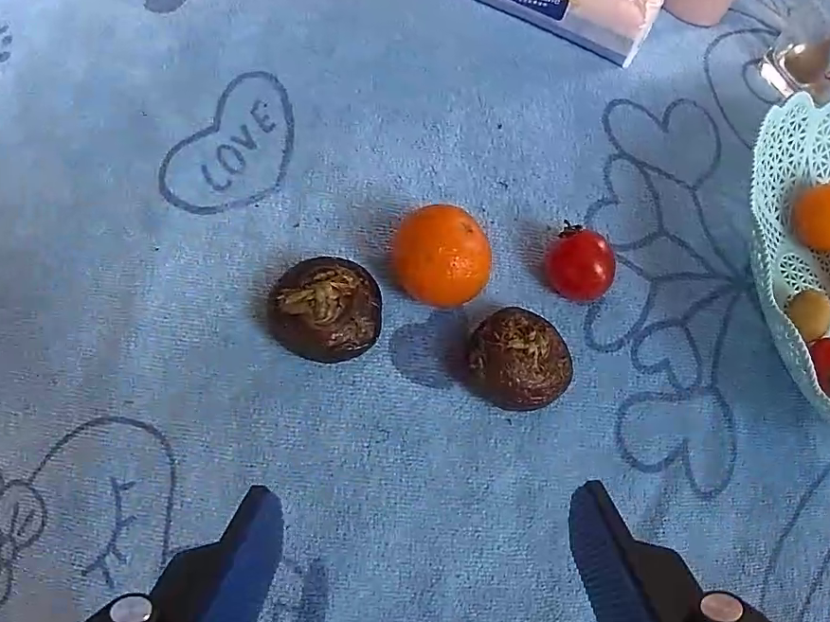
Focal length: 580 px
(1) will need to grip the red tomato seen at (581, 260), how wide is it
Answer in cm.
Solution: 2.8
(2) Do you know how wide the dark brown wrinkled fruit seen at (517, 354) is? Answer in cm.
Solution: 4.0
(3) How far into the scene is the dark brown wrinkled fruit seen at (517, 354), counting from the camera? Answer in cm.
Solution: 20.9
